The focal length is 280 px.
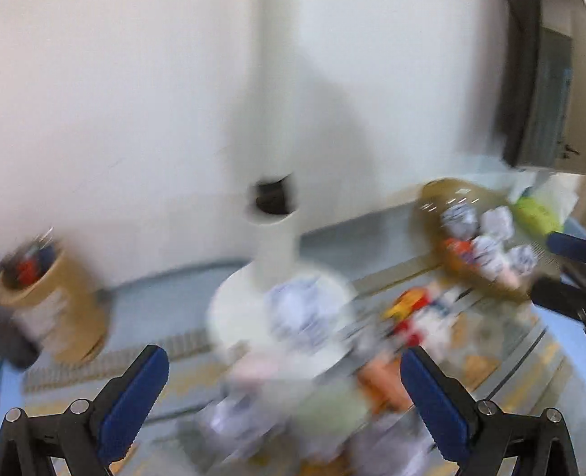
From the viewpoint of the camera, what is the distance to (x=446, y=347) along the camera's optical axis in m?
0.216

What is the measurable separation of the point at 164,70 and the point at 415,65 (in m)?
0.262

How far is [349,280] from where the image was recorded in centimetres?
29.7

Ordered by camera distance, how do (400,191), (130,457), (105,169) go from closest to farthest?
(130,457), (105,169), (400,191)

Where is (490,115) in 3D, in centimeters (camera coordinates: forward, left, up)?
(36.6, -34.5, 22.5)

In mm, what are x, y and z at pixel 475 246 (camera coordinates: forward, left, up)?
(306, -236, -4)

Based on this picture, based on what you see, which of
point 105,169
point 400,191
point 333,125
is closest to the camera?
point 105,169

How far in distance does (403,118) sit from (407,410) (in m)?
0.307

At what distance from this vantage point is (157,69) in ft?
0.543

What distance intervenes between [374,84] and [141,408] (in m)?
0.318

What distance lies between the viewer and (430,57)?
25.6 cm

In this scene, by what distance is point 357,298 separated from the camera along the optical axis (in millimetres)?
275

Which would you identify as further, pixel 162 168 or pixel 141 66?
pixel 162 168

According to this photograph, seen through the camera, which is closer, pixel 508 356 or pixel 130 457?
pixel 130 457

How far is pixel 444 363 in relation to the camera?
0.706ft

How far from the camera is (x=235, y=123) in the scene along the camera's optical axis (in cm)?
22.9

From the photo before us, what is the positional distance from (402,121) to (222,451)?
14.98 inches

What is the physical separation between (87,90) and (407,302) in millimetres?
335

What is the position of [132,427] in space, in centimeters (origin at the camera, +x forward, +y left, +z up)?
(6.3, 5.2, -5.9)

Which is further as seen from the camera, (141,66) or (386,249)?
(386,249)

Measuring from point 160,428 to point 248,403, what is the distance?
7.7cm

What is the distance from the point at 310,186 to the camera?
0.991ft

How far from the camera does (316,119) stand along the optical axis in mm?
254
